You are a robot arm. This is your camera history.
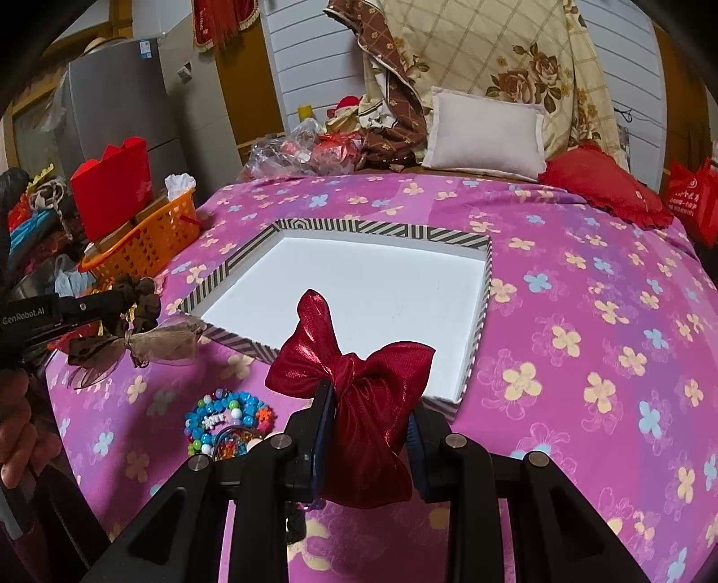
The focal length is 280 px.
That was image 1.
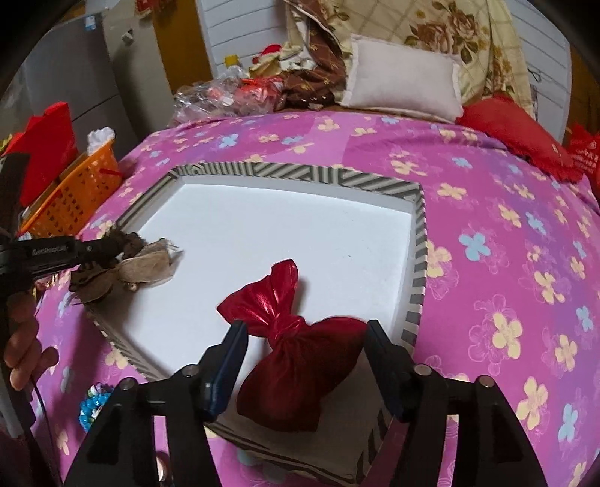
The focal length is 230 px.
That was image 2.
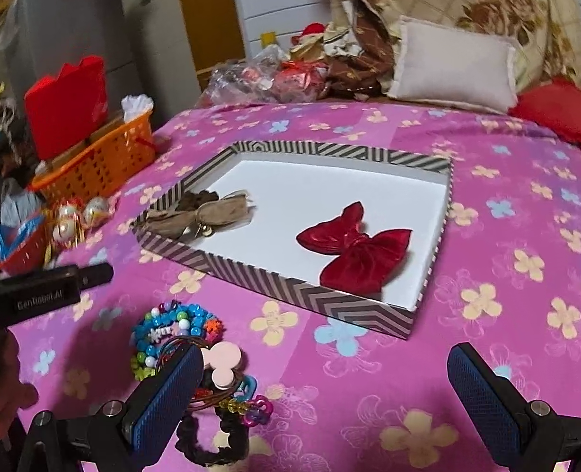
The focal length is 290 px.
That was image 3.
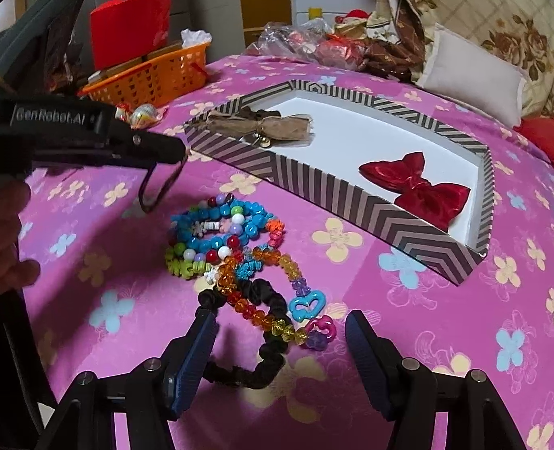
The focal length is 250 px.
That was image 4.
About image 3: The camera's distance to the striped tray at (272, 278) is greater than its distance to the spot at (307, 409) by 5.2 cm.
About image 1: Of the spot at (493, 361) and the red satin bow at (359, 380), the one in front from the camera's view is the red satin bow at (359, 380).
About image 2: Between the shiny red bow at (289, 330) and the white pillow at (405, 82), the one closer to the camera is the shiny red bow.
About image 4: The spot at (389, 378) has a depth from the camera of 6.3 cm.
